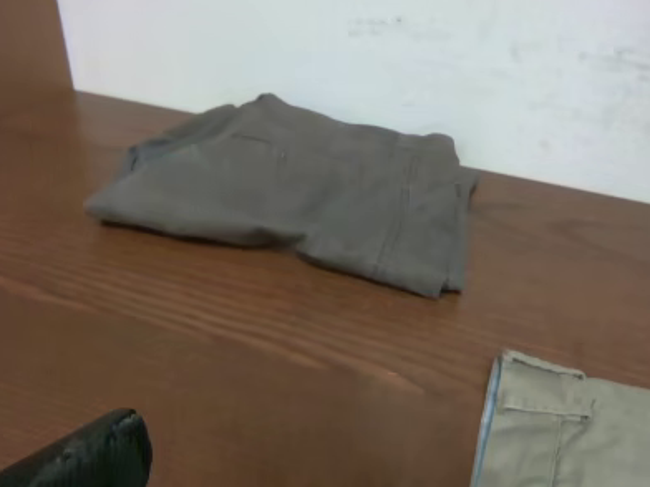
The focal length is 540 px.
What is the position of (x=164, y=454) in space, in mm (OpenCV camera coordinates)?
(-79, 106, 283)

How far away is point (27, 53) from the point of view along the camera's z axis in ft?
2.124

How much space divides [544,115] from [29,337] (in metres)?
0.481

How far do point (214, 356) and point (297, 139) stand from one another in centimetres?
26.3

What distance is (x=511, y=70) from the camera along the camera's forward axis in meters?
0.522

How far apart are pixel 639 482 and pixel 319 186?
32.4 centimetres

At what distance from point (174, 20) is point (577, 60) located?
0.436 metres

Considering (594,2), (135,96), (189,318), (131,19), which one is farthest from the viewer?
(135,96)

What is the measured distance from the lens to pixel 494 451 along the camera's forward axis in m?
0.277

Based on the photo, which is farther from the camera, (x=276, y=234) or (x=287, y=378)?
(x=276, y=234)

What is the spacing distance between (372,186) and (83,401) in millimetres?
275

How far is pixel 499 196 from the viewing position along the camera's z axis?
0.536m

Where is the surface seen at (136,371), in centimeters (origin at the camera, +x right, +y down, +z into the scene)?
(-10.7, 7.4, 32.9)

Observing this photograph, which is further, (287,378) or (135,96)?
(135,96)

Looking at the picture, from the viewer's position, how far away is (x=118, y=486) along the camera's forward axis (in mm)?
91

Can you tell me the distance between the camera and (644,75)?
18.91 inches

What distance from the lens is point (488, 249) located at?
45.0 centimetres

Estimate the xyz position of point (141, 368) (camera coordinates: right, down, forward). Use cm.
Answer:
(-10.5, 7.3, 33.2)

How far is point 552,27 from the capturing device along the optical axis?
49.0cm

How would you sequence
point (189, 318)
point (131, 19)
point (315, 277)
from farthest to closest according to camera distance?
point (131, 19) → point (315, 277) → point (189, 318)

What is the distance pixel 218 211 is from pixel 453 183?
0.206m

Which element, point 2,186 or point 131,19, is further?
point 131,19

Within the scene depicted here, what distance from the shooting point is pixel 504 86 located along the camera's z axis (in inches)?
20.94
